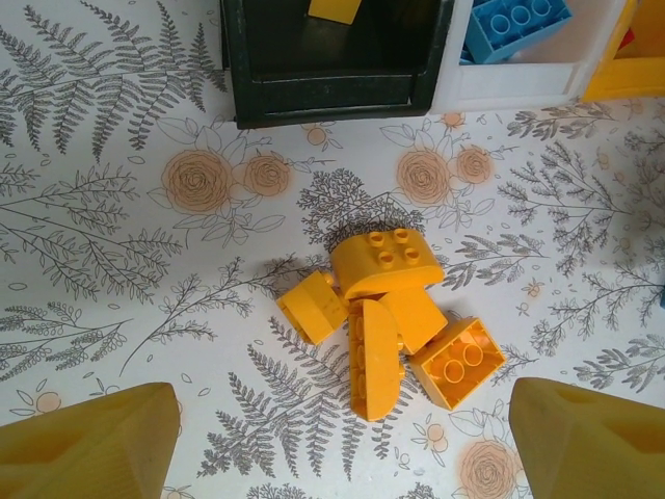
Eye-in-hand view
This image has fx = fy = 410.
The side-to-side move that centers the gripper on the orange bin at (631, 72) is 8.2 in right.
The distance separating the yellow-orange lego at (462, 356) from the fingertips is 6.4 in.
Projected onto the approach axis, the distance from the fingertips to the orange bin at (631, 72) comes to 9.6 in.
From the wrist cam's viewpoint, getting the tool on the orange bin at (631, 72) means going up.
